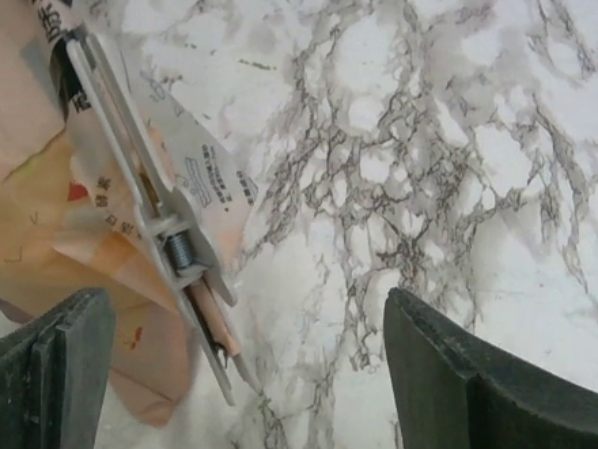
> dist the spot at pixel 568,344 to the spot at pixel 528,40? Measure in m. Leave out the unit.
0.252
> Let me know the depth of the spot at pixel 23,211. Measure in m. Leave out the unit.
0.237
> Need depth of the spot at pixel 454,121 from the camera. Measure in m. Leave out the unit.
0.434
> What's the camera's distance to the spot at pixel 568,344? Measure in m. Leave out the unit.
0.375
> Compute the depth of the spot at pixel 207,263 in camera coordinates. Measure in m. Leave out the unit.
0.206
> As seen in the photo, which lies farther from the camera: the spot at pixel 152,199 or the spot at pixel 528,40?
spot at pixel 528,40
